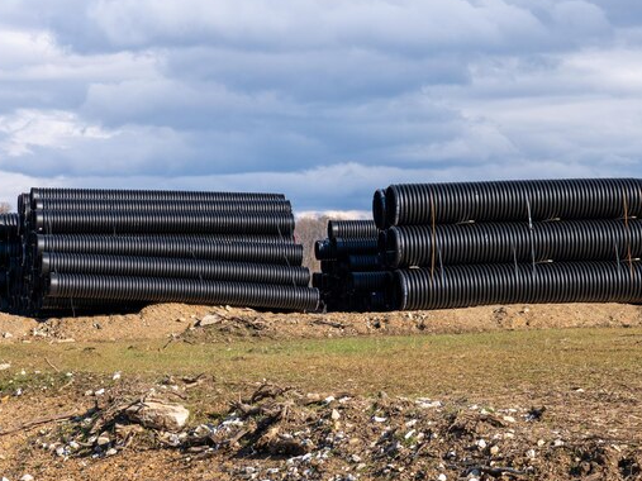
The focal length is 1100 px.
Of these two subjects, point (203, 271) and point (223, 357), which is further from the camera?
point (203, 271)

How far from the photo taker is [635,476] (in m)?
8.23

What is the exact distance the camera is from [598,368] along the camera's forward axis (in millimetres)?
14030

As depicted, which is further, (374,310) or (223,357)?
(374,310)

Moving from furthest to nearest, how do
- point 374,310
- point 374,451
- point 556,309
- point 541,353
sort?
point 374,310 → point 556,309 → point 541,353 → point 374,451

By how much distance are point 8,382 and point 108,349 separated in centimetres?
470

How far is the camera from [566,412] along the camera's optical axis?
10.5 m

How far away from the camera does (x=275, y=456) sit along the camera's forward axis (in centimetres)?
1027

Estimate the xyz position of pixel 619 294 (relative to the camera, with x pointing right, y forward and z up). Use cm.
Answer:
(739, 2702, -133)

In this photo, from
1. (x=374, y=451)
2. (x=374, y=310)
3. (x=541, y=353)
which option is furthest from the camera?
(x=374, y=310)

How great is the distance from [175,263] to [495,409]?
18.0 metres

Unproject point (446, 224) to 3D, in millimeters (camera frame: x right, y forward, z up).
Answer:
(3072, 26849, 388)

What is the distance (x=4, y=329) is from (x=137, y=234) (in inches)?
172

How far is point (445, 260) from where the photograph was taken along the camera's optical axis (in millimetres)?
26594

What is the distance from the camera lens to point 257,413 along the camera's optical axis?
11.3m

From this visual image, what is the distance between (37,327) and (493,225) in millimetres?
11245

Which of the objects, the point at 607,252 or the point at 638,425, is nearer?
the point at 638,425

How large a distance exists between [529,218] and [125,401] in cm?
1616

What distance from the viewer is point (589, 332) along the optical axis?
22.5m

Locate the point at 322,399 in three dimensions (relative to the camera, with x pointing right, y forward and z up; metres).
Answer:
(0.01, 11.58, -1.68)

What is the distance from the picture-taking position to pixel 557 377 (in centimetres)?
1315

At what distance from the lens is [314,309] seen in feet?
97.2

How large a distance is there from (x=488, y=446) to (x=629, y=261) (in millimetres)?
19218
